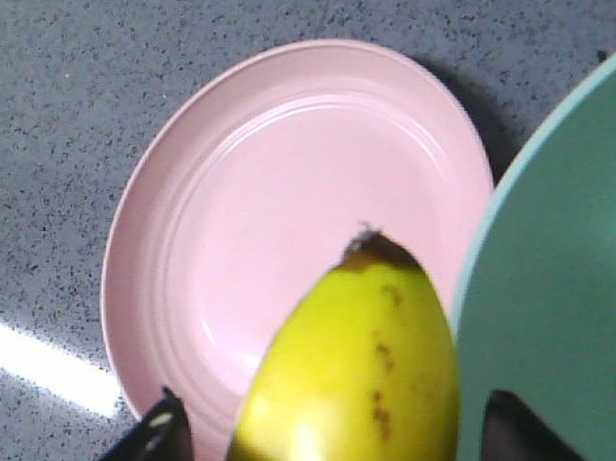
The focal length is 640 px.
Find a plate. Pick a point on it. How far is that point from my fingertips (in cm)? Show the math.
Where the fingertips would meet: pixel (331, 439), depth ~ 11.7 cm
Plate: pixel (325, 139), depth ~ 30.1 cm
Ahead = object depth - fingertip depth = 30.1 - 11.7 = 18.4 cm
Right of the fingertips ~ -0.2 cm
Down from the fingertips ~ -9.1 cm
Total distance = sqrt(ahead**2 + right**2 + down**2) = sqrt(18.4**2 + (-0.2)**2 + (-9.1)**2) = 20.5 cm
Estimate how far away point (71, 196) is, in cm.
38.5
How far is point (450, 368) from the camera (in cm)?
10.2
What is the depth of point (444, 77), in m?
0.29
